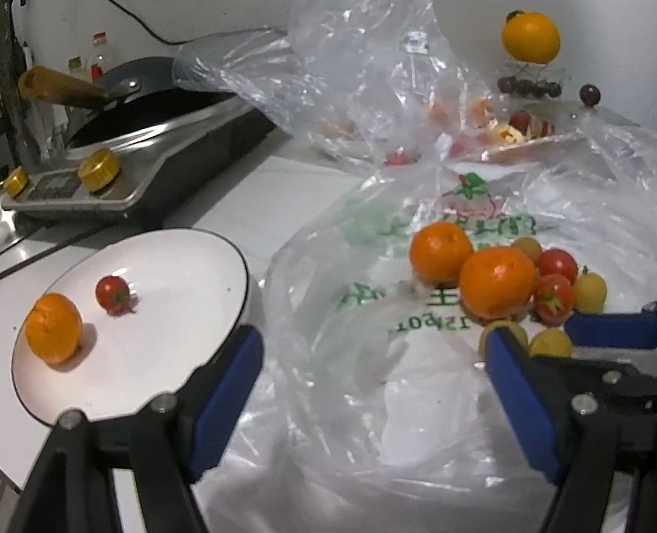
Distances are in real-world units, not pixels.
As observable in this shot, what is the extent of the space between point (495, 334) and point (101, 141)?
42.9 centimetres

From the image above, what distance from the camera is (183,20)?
57.1 cm

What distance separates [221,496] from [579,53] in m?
0.800

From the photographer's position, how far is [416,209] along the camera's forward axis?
0.269 m

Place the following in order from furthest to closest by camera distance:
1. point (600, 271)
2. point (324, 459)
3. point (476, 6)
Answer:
point (476, 6) > point (600, 271) > point (324, 459)

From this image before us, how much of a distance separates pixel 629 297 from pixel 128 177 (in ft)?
1.301

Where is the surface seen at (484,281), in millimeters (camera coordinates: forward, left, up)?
(176, -82, -9)

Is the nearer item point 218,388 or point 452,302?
point 218,388

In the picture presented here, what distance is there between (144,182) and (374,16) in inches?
10.99

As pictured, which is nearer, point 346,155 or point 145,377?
point 145,377

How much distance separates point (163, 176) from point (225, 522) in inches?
11.16

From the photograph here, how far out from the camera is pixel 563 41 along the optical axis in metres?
0.462

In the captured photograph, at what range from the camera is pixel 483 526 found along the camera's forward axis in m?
0.101

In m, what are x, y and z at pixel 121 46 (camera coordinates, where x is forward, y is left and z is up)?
(0.611, 0.504, 0.489)

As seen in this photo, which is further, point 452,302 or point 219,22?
point 219,22

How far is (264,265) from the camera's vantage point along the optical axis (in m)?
0.267

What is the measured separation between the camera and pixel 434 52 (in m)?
0.334

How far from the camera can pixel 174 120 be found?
0.349 m

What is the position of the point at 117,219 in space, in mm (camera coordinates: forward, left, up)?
(306, 210, 41)

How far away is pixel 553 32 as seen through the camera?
373 millimetres

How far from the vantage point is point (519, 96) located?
0.455m

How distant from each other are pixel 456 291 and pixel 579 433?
164 mm

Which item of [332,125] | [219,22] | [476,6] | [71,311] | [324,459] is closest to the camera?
[324,459]
